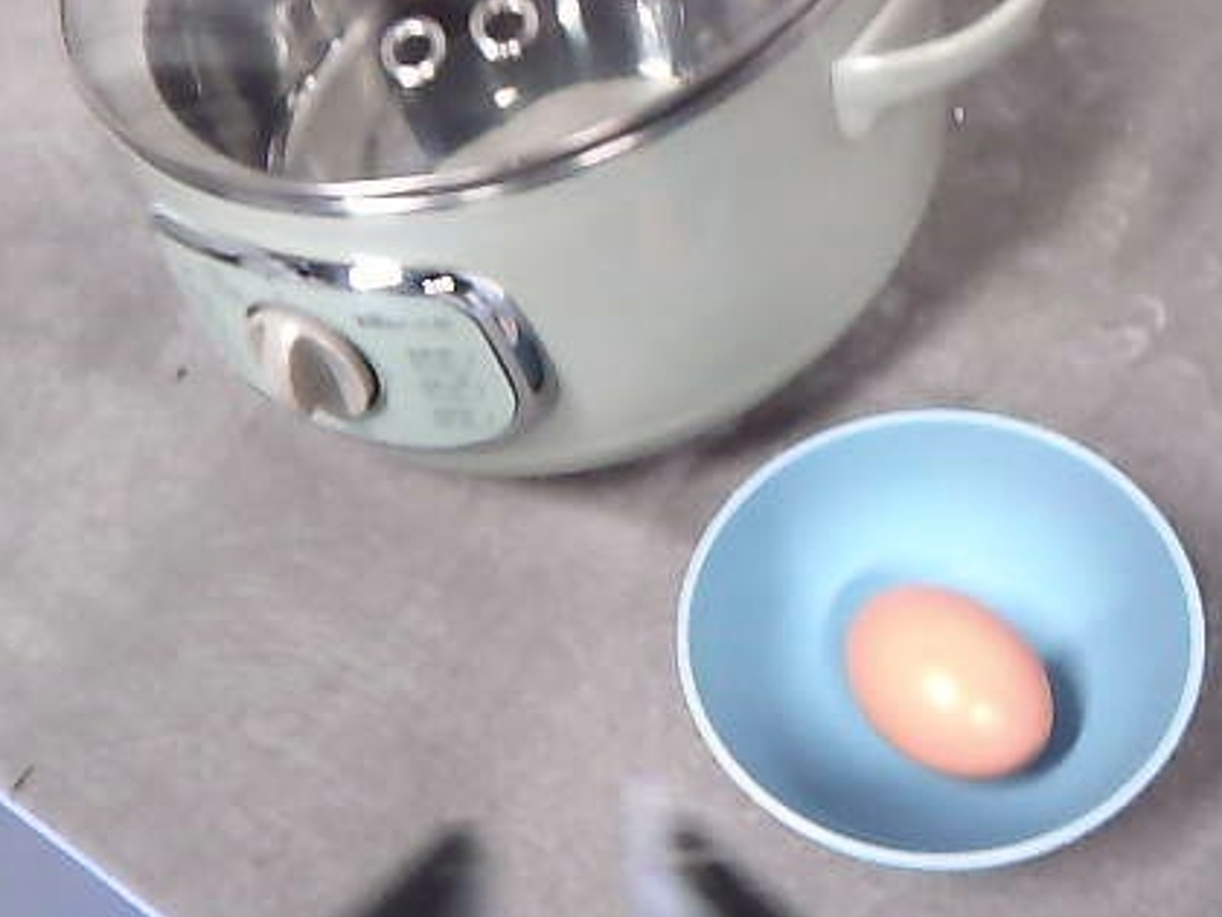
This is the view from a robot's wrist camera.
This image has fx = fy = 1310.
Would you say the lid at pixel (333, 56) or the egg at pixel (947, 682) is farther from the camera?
the lid
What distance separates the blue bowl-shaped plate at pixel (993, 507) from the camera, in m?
0.349 m
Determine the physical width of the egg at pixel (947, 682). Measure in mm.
57 mm
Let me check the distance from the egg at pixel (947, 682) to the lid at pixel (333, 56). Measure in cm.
29.8 cm
